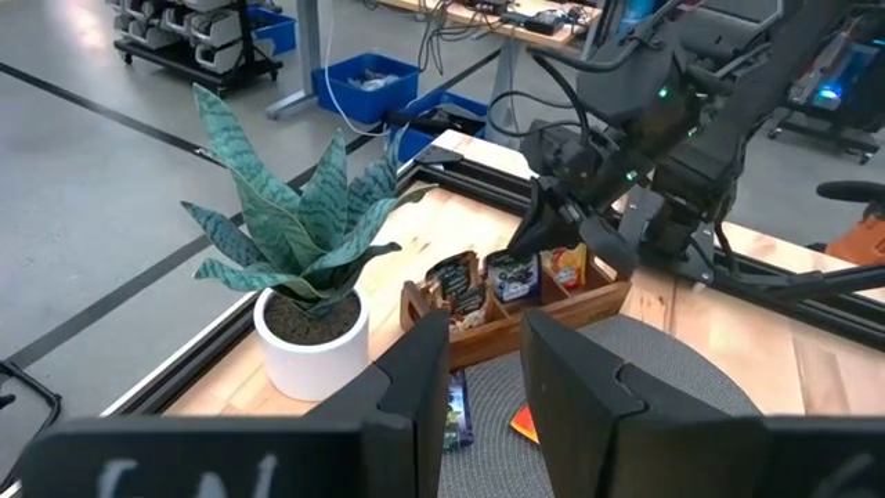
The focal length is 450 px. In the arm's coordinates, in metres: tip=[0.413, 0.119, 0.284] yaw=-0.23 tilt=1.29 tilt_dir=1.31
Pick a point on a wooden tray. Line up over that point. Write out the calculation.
Wooden tray: at (578, 306)
Spot straight below the gripper: below the image
Gap right in the image ≈ 0.155 m
Gap up in the image ≈ 0.266 m
Image right, in the arm's axes = (cos(yaw), sin(yaw)) = (cos(-0.23), sin(-0.23)) = (0.974, -0.228)
Image up, in the arm's axes = (-sin(yaw), cos(yaw)) = (0.228, 0.974)
Move = gap right * image right + gap up * image up = 0.155 * (0.974, -0.228) + 0.266 * (0.228, 0.974) = (0.212, 0.224) m
New position = tip + move = (0.413, 0.119) + (0.212, 0.224) = (0.625, 0.343) m
Length of the move = sqrt(0.212^2 + 0.224^2) = 0.308 m
Lined up already (within 0.02 m)? 0.308 >= 0.02, so no
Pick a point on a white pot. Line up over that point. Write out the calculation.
White pot: at (311, 371)
Spot straight below the gripper: below the image
Gap right in the image ≈ -0.093 m
Gap up in the image ≈ 0.161 m
Image right, in the arm's axes = (cos(yaw), sin(yaw)) = (cos(-0.23), sin(-0.23)) = (0.974, -0.228)
Image up, in the arm's axes = (-sin(yaw), cos(yaw)) = (0.228, 0.974)
Move = gap right * image right + gap up * image up = -0.093 * (0.974, -0.228) + 0.161 * (0.228, 0.974) = (-0.054, 0.178) m
New position = tip + move = (0.413, 0.119) + (-0.054, 0.178) = (0.359, 0.297) m
Length of the move = sqrt((-0.054)^2 + 0.178^2) = 0.186 m
Lined up already (within 0.02 m)? 0.186 >= 0.02, so no
